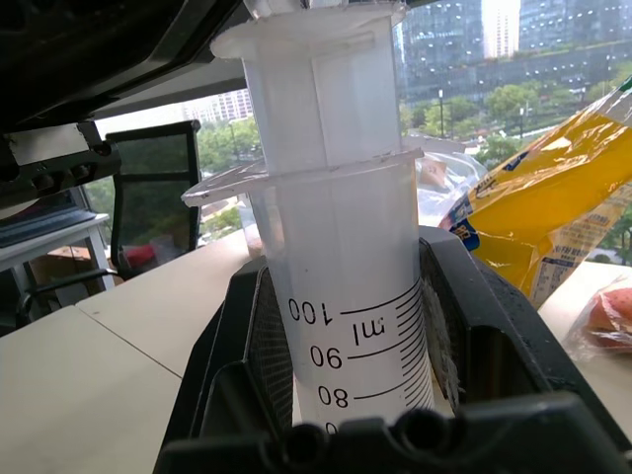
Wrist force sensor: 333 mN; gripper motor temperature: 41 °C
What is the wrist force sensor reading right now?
The wrist force sensor reads 333 mN.

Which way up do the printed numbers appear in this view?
Upside down

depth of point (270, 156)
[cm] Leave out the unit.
7.7

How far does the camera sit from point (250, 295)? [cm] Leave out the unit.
8.0

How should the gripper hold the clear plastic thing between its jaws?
Gently, without squeezing it hard

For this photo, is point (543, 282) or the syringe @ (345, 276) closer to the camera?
syringe @ (345, 276)

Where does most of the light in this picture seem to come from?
Daylight through the windows

